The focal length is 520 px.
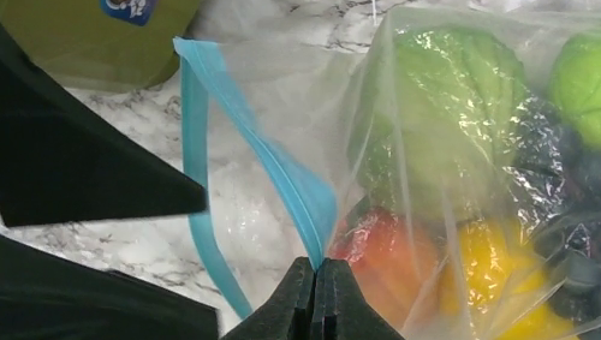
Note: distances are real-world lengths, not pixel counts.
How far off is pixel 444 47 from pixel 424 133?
0.125 ft

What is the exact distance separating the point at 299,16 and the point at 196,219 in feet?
0.528

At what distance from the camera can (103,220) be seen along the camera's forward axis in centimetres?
21.2

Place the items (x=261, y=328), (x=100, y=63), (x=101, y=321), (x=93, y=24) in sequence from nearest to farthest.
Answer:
(x=261, y=328) → (x=101, y=321) → (x=93, y=24) → (x=100, y=63)

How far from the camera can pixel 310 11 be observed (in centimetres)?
35.4

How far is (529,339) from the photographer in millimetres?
237

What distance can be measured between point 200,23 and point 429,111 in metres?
0.226

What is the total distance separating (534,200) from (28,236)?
0.428 metres

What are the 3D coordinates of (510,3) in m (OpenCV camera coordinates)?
(0.122, -0.097, 0.298)

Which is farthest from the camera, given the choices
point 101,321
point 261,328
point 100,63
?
point 100,63

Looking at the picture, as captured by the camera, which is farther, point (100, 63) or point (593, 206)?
point (100, 63)

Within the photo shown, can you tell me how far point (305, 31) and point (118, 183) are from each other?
19.6 cm

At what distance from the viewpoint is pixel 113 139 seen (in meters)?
0.192

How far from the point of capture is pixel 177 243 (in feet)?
1.324

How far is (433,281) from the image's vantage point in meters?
0.239

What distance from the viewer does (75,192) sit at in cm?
20.1

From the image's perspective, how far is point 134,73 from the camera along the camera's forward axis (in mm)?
353

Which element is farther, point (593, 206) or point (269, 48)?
point (269, 48)

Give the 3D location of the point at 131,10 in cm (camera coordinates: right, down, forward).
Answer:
(-9.7, -9.2, 31.5)

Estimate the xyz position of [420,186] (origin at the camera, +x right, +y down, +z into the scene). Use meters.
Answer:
(0.054, 0.008, 0.230)

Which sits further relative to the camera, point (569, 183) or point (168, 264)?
point (168, 264)

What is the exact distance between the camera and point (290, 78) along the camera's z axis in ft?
1.161

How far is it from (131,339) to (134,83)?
24.0cm
